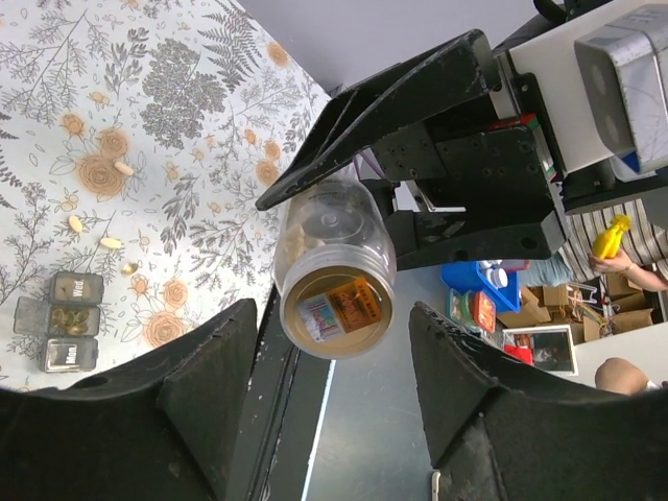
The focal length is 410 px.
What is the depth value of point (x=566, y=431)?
About 5.0 centimeters.
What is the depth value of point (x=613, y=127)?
About 13.8 centimeters.
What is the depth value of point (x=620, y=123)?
About 12.8 centimeters.
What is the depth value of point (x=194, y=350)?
About 9.2 centimeters.
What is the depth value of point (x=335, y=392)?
About 57.4 centimeters.
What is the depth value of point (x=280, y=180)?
About 21.0 centimeters.
